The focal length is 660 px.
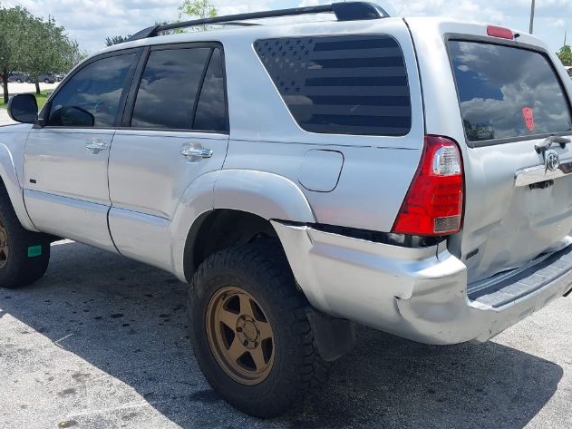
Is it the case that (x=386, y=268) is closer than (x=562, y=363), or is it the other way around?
(x=386, y=268)

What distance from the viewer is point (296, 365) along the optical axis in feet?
9.71

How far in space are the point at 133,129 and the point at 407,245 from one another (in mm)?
2001

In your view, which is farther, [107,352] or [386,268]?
[107,352]

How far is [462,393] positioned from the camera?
11.6ft

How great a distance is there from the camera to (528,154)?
307 cm

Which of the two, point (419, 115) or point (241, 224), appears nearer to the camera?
point (419, 115)

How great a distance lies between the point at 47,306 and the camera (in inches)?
189

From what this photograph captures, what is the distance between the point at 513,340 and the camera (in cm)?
424

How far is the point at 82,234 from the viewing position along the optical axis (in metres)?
4.35

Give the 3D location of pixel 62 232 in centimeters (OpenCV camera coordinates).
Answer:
(-154, 12, 453)

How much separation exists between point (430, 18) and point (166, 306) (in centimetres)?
293

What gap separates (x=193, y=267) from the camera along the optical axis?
11.8 feet

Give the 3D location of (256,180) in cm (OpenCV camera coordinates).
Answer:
(-14, -16, 306)

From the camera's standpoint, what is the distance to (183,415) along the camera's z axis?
10.7ft

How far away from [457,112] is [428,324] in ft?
2.90

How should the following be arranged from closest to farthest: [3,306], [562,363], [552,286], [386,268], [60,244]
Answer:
[386,268] → [552,286] → [562,363] → [3,306] → [60,244]

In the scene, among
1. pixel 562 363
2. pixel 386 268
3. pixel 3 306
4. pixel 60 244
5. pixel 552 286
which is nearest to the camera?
pixel 386 268

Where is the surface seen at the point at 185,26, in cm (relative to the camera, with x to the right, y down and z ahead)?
(-65, -121, 427)

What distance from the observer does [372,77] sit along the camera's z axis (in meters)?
2.85

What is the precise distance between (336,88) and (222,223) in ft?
3.35

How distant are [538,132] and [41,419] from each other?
287cm

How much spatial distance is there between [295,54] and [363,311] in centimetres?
127
